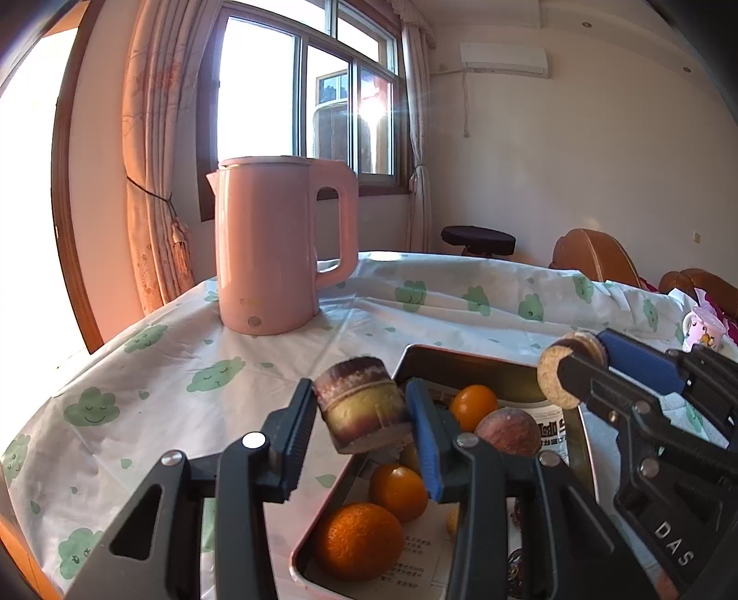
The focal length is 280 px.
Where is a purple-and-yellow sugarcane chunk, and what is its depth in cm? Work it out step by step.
Pixel: (362, 406)
Edge pixels: (323, 419), (399, 389)
Size in the image = √((399 - 323)² + (419 - 389)²) = 82 px
Actual size ≈ 3.0 cm
Distance from the camera = focal length · actual size / size in the image = 280 · 3.0 / 82 = 10.2 cm
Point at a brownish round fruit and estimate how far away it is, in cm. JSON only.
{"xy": [508, 432], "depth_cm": 14.9}
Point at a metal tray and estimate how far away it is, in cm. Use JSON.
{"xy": [418, 358], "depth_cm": 24.0}
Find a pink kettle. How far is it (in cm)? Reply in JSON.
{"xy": [277, 245], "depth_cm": 30.9}
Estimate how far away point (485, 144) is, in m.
1.96
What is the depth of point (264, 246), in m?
0.30
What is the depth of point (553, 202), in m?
1.85
